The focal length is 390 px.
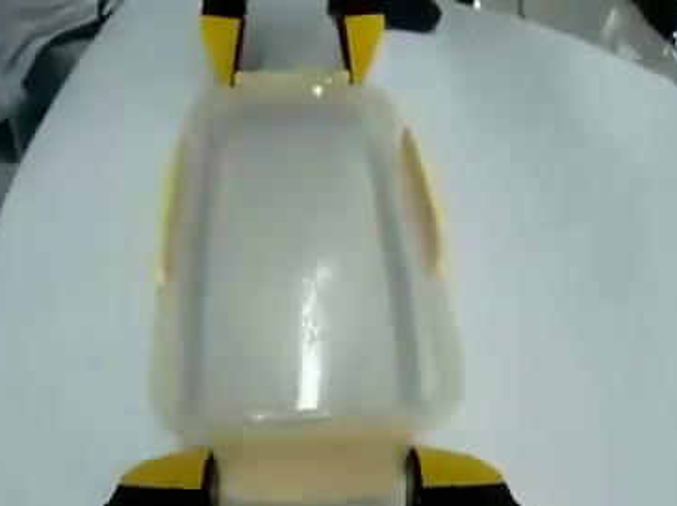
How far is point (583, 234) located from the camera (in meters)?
0.228

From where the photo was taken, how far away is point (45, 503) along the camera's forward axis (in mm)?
124

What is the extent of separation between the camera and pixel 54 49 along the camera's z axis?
43.2 centimetres

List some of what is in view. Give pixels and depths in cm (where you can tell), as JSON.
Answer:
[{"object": "round white table", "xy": [637, 291], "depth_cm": 21.4}, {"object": "clear plastic food container", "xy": [306, 271]}]

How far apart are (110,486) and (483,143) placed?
0.984ft

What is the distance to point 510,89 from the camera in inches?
11.31

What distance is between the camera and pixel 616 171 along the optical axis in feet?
0.866

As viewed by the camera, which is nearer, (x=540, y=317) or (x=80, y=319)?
(x=80, y=319)

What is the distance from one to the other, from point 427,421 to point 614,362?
0.131 m

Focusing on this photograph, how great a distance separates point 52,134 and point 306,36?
216mm

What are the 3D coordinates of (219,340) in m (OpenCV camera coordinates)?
(-0.055, 0.041, 0.174)

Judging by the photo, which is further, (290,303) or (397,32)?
(397,32)

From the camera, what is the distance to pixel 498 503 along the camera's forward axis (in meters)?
0.072

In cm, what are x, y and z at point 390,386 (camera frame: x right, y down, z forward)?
(2.5, 6.2, 17.4)

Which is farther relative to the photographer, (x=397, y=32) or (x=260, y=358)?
(x=397, y=32)

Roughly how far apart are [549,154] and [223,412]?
0.272 metres

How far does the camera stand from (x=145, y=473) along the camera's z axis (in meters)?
0.079

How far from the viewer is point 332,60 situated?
10.86 inches
